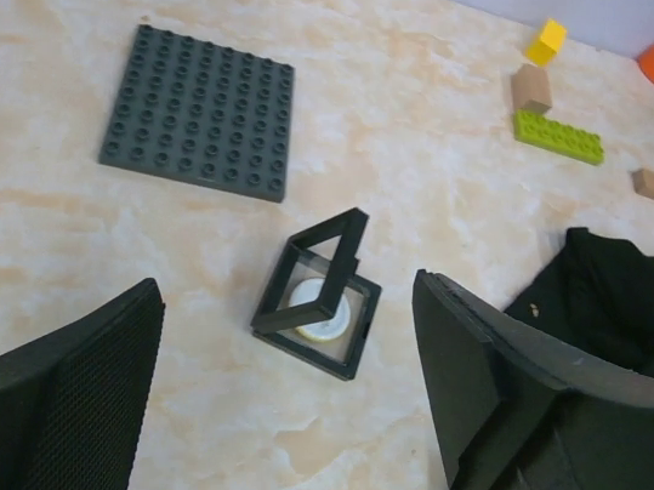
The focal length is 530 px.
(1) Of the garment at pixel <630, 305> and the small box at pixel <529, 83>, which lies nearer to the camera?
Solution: the garment
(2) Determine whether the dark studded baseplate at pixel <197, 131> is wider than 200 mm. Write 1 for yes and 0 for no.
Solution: 0
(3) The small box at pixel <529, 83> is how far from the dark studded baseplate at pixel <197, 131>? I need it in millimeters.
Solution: approx. 334 mm
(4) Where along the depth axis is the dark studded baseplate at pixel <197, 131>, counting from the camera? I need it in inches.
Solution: approx. 14.6 in
